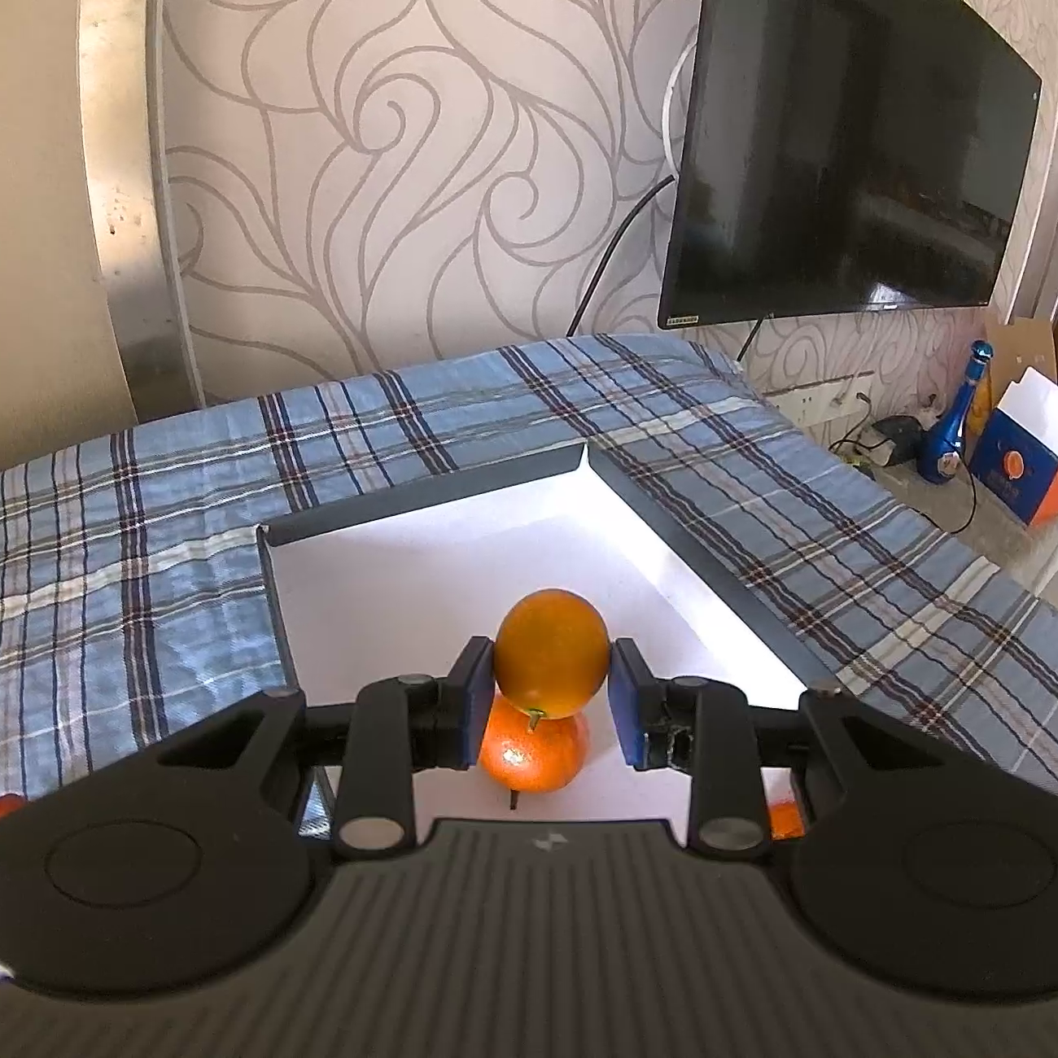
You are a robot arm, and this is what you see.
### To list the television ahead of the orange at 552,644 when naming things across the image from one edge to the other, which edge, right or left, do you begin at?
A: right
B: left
A

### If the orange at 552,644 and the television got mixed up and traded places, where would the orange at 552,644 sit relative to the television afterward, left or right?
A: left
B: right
B

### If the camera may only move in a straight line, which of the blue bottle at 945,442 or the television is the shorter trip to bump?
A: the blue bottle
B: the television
B

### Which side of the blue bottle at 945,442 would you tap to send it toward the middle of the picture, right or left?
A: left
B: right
B

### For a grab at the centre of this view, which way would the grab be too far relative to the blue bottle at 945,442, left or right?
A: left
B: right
A

